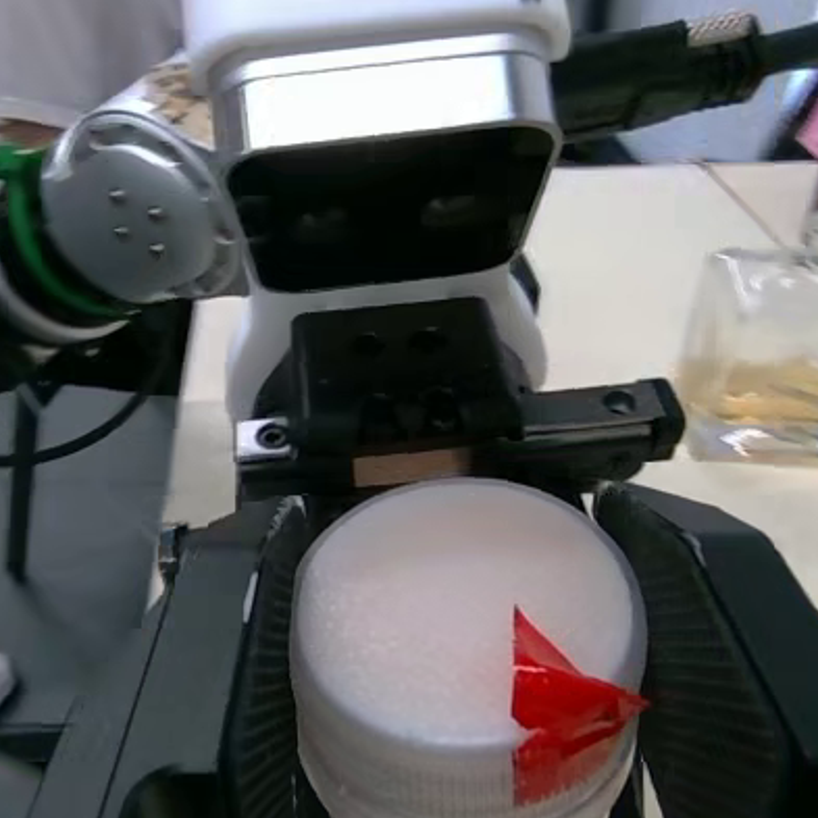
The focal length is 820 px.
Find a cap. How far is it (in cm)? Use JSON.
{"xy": [419, 588], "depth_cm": 8.5}
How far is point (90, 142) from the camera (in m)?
0.21
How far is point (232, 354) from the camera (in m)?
0.17
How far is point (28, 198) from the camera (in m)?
0.24
